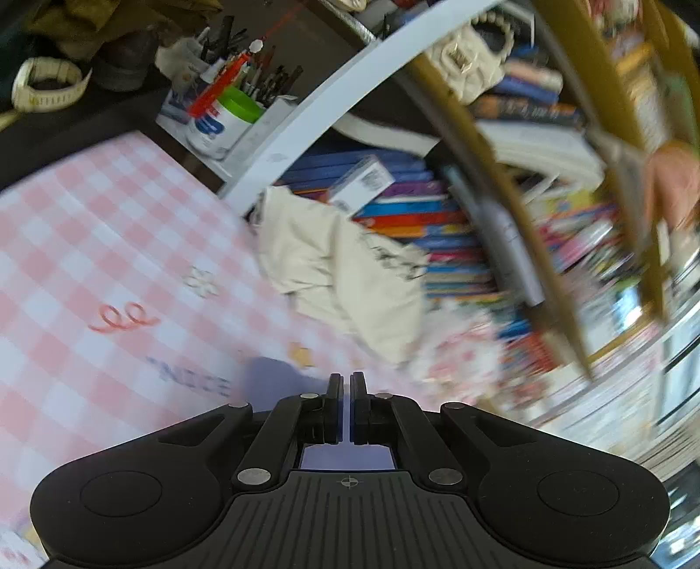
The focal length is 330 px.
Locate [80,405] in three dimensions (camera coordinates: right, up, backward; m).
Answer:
(-0.174, -0.066, -0.150)

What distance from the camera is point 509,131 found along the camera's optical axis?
0.379 m

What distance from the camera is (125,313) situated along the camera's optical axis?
21.7 centimetres

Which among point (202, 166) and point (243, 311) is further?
point (202, 166)

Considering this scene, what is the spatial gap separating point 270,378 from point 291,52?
591 mm

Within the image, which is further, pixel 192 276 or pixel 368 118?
pixel 368 118

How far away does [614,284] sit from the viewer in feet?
1.657

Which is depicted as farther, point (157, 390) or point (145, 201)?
point (145, 201)

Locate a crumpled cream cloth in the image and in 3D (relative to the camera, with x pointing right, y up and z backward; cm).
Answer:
(345, 267), at (-0.8, 5.0, -45.8)

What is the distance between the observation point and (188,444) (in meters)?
0.072

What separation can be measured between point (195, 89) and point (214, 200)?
0.250 meters

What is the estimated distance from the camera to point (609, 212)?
0.506m

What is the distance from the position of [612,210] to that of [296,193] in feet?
2.063

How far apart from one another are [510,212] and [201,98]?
1.665ft

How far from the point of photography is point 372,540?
0.044m

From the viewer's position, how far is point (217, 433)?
0.245 feet

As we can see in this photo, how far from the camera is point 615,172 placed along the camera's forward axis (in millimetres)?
418

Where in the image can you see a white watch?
[44,83]

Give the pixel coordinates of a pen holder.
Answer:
[228,109]

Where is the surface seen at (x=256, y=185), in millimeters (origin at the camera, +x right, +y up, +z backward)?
(-127, 157, -407)
